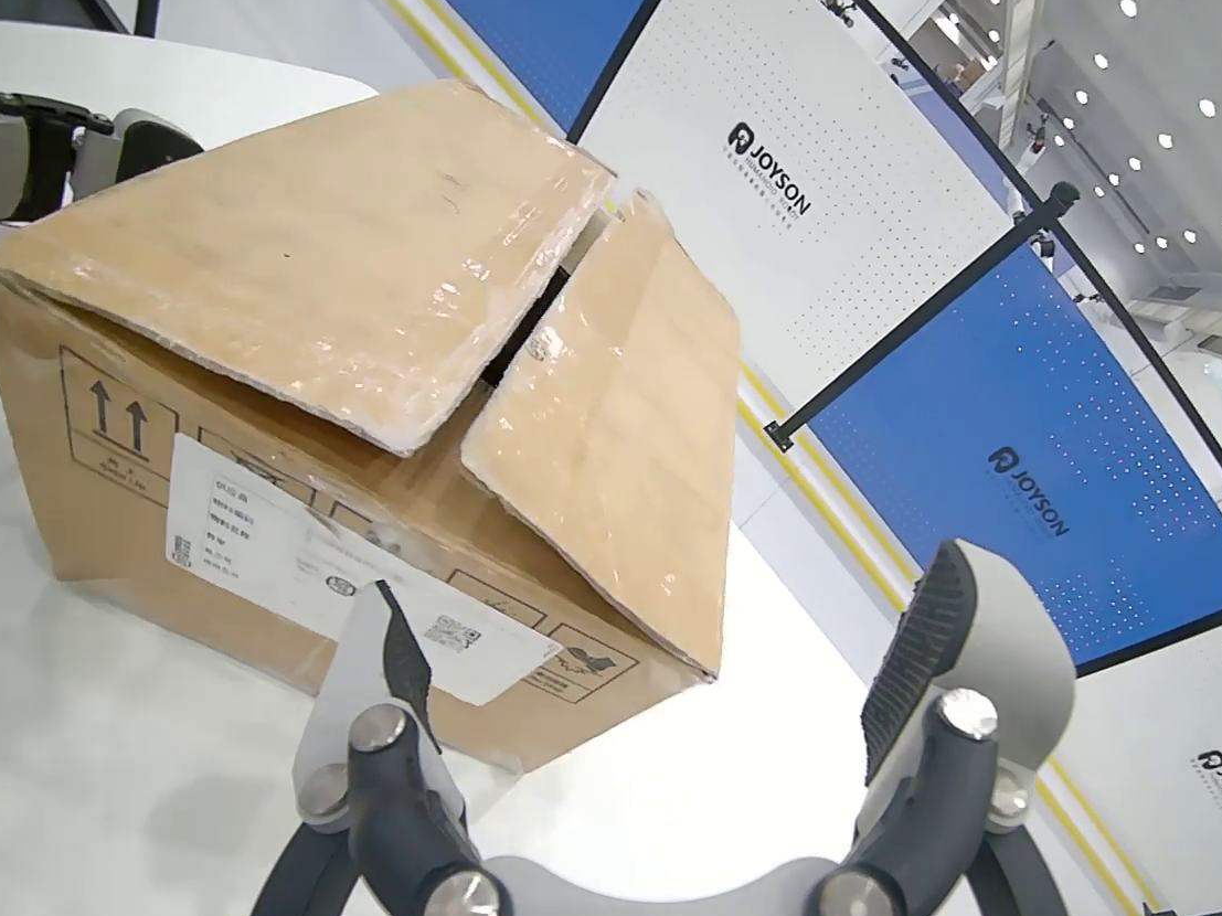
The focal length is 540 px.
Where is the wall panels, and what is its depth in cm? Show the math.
Location: (766, 86)
Endpoints: (651, 17), (904, 318)
Size in pixels = sqrt((904 - 651)^2 + (318 - 17)^2) = 393 px
Actual size: about 141.2 cm
Distance from the camera = focal length * actual size / size in pixels = 540 * 141.2 / 393 = 194.0 cm
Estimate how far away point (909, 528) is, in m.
2.201
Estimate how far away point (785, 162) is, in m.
1.855
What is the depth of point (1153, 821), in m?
2.189
